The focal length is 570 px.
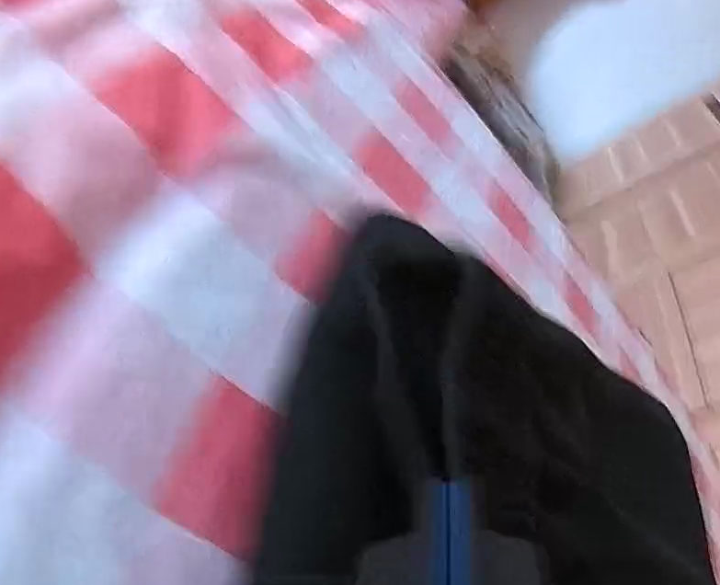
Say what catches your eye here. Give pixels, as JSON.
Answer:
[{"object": "pants", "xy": [501, 412]}]

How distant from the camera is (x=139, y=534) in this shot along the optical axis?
0.141 metres

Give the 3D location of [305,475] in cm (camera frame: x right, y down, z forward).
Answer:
(-1.8, 5.8, 17.6)

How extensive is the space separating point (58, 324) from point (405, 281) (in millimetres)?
120

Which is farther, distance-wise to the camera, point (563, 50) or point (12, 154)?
point (563, 50)

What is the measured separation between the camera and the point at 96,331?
0.531ft

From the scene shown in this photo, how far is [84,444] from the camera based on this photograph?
0.469 feet

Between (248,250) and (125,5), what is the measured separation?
0.452 feet

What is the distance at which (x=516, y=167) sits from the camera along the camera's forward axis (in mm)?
528

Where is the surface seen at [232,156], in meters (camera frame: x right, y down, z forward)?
(-0.057, -0.059, 0.241)

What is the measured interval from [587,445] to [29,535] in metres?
0.211

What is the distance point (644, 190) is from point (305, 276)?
56.56 inches

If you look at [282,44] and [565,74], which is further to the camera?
[565,74]

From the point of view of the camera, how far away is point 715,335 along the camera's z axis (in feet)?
3.061

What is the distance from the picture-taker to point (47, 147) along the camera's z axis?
172mm

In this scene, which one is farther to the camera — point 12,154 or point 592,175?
point 592,175

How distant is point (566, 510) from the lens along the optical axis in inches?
7.94

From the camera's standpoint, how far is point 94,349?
159mm
